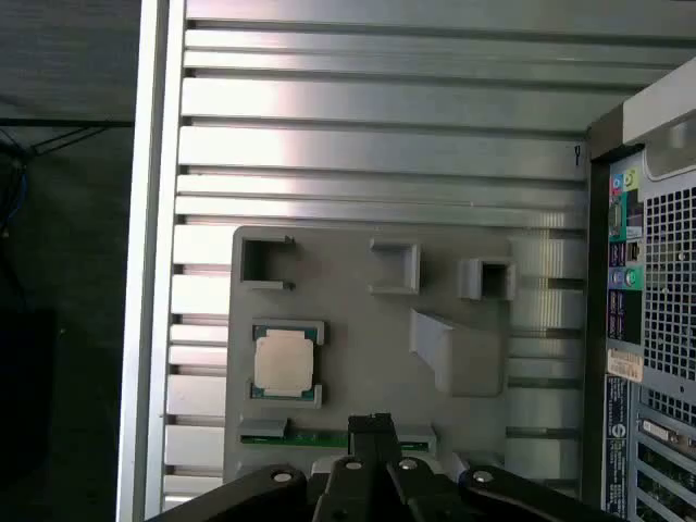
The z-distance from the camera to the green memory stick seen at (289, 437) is 315 millimeters.
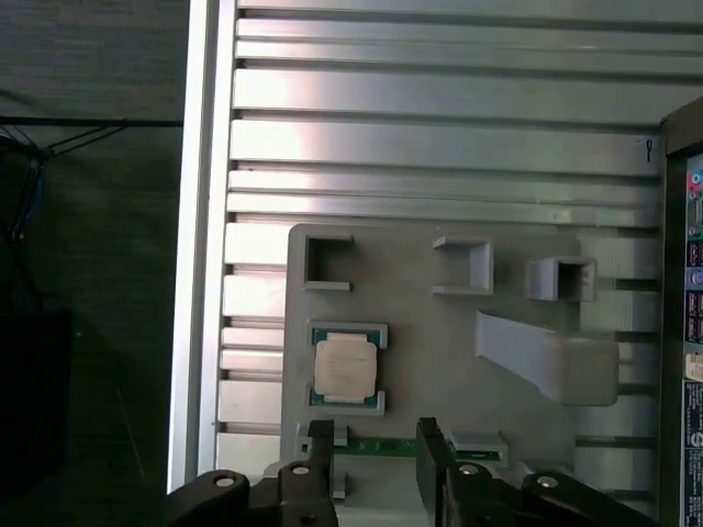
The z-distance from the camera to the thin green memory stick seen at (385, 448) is 301 millimeters.
